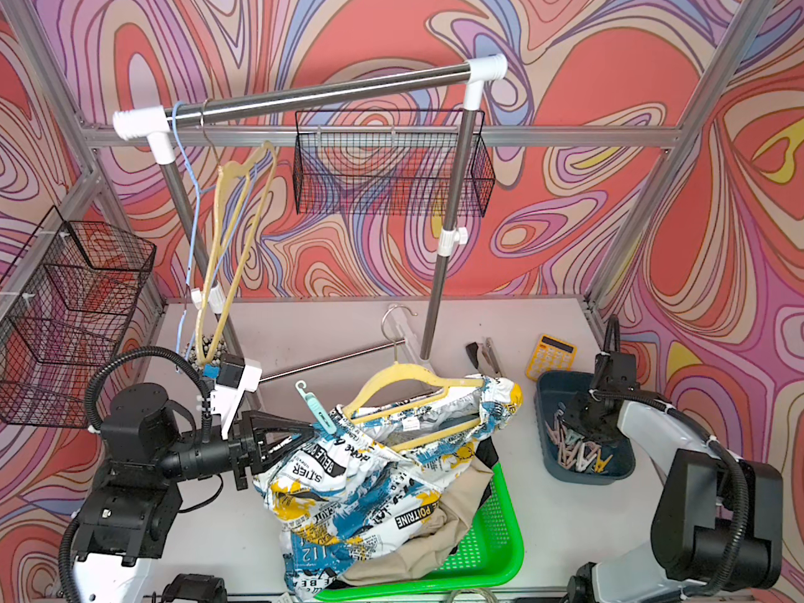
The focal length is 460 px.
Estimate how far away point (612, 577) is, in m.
0.62
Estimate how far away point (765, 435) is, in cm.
73.9
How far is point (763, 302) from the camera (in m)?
0.74
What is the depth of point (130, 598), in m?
0.43
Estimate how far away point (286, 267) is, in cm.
118.6
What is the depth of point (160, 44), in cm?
80.4
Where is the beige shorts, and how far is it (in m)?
(427, 549), 0.720 m
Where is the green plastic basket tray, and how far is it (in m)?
(488, 552), 0.820 m
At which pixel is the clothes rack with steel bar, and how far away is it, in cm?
(160, 124), 48.7 cm
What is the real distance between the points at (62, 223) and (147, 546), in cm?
64.0
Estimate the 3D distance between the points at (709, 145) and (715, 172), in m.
0.06
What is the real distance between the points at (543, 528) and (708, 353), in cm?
45.4
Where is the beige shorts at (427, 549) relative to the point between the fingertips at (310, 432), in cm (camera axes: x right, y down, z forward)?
16.9, 21.3, 14.7
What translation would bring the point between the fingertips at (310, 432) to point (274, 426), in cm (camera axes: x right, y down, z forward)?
-4.1, -1.3, -3.0
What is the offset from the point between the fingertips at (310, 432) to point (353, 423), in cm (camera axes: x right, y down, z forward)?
5.3, -0.8, 2.2
